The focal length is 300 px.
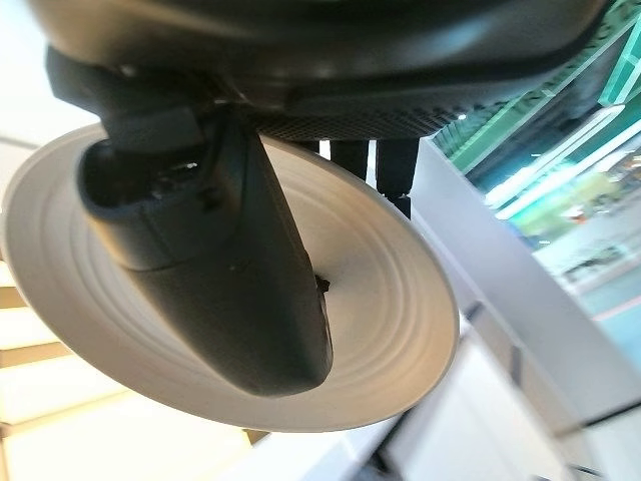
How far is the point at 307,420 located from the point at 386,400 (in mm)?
48

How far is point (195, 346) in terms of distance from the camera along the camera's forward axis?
0.073 m

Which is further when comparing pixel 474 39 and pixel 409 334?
pixel 409 334

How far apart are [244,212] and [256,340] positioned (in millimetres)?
34

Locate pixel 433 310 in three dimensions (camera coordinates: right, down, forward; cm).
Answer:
(4.3, 2.2, 11.6)

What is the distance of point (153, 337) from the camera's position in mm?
163

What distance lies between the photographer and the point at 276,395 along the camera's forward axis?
9.4 centimetres

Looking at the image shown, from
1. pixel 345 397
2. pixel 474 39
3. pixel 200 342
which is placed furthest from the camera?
pixel 345 397

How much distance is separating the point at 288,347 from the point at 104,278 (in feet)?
0.351

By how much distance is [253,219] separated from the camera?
5.7cm

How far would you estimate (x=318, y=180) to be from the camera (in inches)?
3.60

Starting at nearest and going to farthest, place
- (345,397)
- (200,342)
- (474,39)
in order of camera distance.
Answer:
(474,39), (200,342), (345,397)

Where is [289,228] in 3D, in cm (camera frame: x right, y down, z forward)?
(-0.7, -0.5, 6.9)

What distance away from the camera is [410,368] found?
0.135 meters

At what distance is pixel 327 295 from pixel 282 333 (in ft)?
0.206

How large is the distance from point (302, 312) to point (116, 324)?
0.125 m

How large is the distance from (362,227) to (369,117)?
0.048 metres

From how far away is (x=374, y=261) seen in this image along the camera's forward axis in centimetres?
11.7

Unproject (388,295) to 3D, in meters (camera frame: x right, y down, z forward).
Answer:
(0.028, 0.018, 0.126)

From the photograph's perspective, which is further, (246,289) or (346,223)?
(346,223)

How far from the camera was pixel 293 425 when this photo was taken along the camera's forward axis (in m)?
0.169

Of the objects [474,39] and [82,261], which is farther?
[82,261]

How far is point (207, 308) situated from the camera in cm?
6.3
